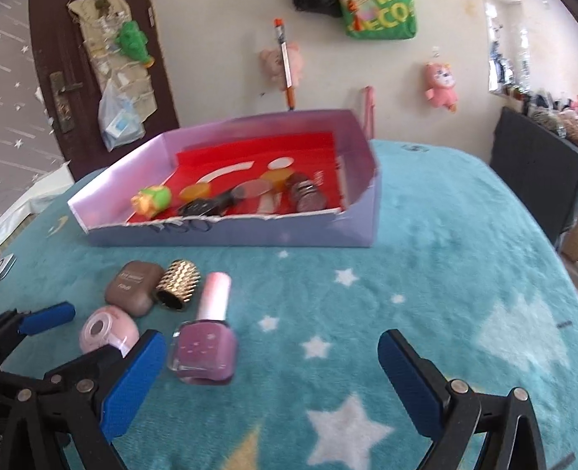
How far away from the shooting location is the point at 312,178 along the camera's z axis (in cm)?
29.7

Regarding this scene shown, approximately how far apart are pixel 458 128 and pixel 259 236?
1.38m

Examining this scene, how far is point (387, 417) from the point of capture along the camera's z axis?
97 mm

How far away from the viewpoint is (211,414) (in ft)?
0.35

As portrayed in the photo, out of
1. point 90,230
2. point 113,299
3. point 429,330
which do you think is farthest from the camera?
point 90,230

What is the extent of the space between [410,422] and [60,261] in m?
0.40

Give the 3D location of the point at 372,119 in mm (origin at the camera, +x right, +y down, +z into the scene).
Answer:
(411, -569, 1120)

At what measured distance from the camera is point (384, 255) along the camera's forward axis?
18.9cm

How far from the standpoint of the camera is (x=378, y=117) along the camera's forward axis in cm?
113.7

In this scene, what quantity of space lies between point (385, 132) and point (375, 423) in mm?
1327

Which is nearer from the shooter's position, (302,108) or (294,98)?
(294,98)

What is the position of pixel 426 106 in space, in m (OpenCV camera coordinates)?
(0.691, -0.656, 1.038)

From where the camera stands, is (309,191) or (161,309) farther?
(309,191)

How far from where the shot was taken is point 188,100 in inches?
48.77

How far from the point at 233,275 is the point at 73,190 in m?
0.62

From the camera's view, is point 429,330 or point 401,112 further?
point 401,112

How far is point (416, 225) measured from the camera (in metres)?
0.21

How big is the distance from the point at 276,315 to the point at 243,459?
0.09 m

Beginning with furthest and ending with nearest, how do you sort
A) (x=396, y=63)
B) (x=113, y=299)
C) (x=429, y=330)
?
(x=396, y=63) > (x=113, y=299) > (x=429, y=330)

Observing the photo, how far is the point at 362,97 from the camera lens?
1.09 meters

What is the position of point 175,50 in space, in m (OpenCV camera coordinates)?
(-0.592, -1.040, 1.043)

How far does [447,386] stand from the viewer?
60 mm

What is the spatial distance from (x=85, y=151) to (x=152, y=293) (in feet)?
3.13
